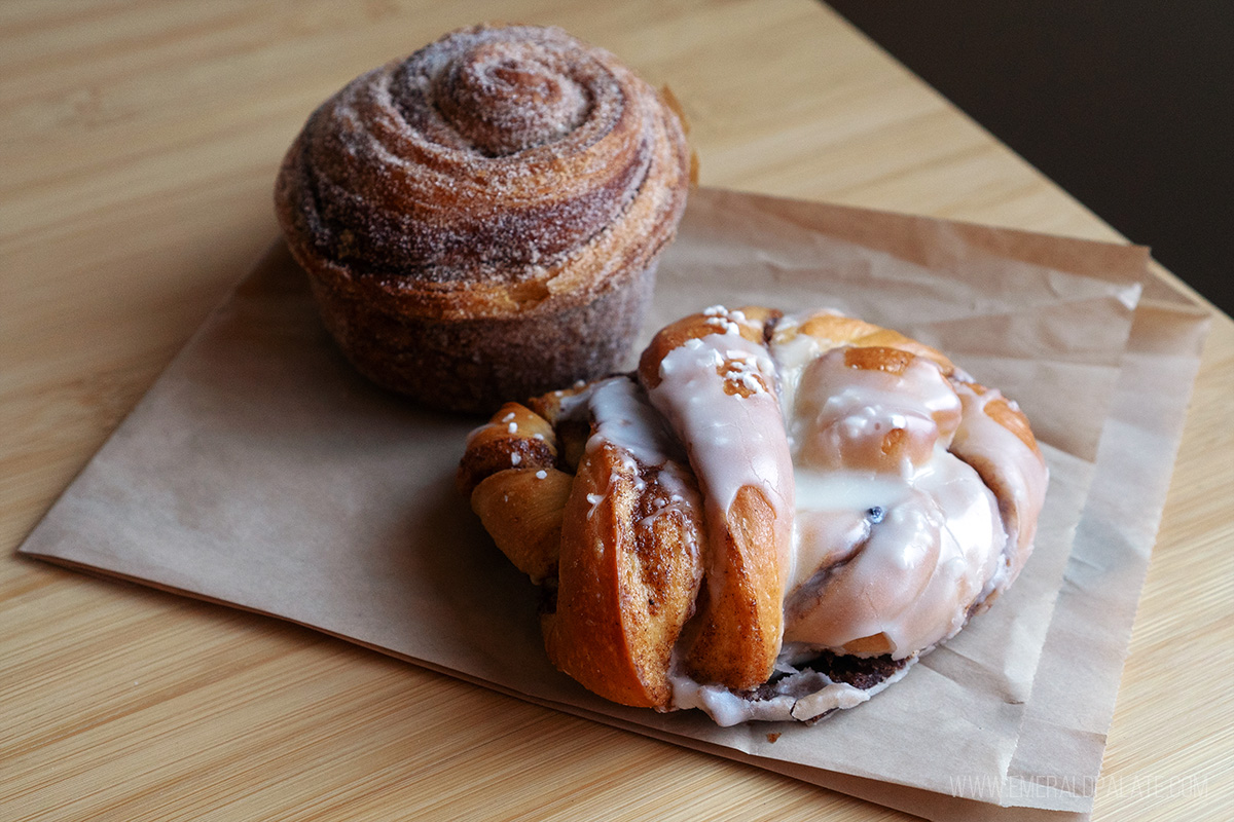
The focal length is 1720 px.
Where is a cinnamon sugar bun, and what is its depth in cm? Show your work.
Pixel: (759, 514)
Edges: (493, 533), (1045, 480)
Size in the image = sqrt((1045 - 493)^2 + (533 - 480)^2) = 555 px
Physical size ≈ 11.5 cm
Distance = focal length * physical size / size in the image = 1720 * 11.5 / 555 = 35.6 cm
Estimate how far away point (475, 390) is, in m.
0.415
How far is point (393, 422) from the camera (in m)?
0.423
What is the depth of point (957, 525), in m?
0.357
